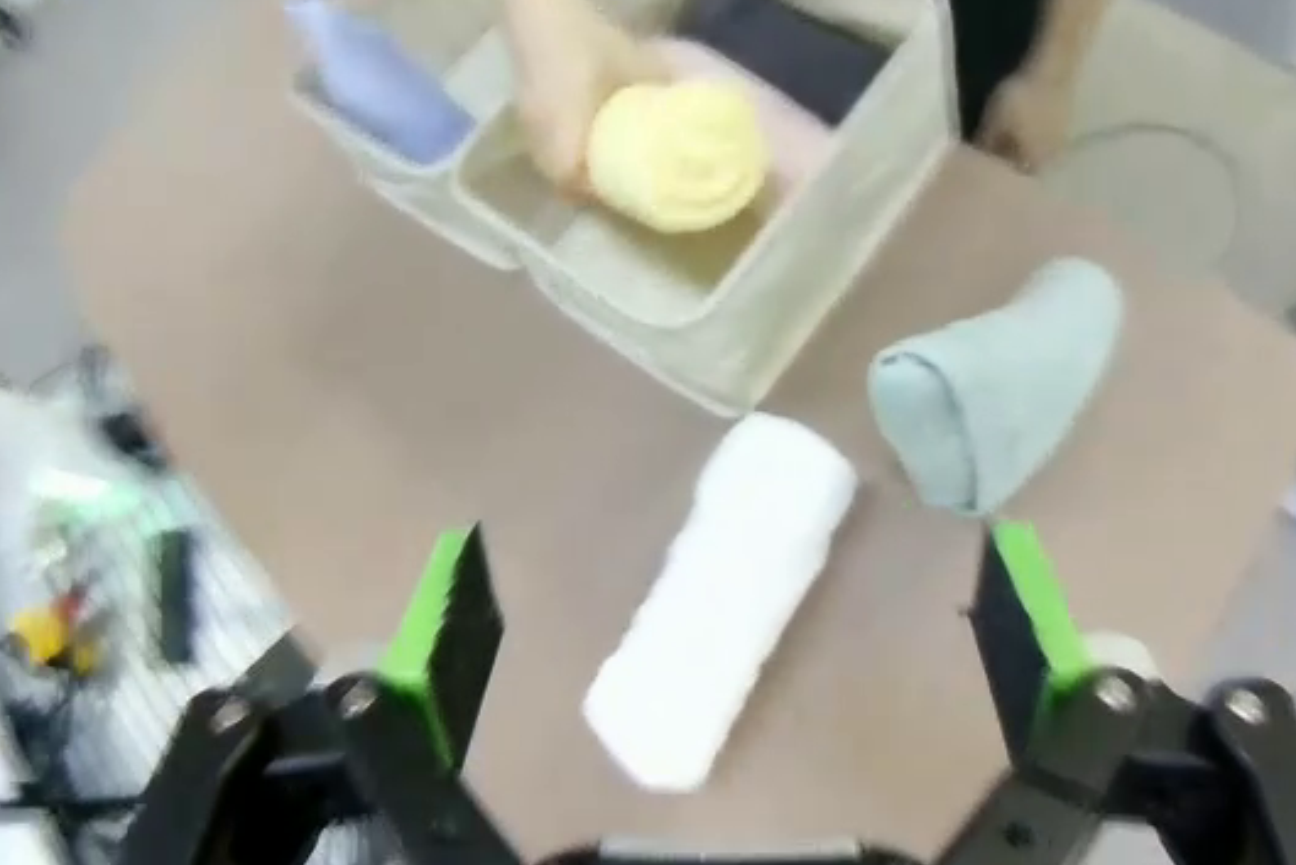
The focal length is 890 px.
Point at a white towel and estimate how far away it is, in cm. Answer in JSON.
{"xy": [772, 493], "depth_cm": 48.8}
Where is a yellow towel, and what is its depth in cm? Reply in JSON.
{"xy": [679, 160], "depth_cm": 49.8}
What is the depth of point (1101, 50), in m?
1.678
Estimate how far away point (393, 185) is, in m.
0.669
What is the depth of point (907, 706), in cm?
49.1
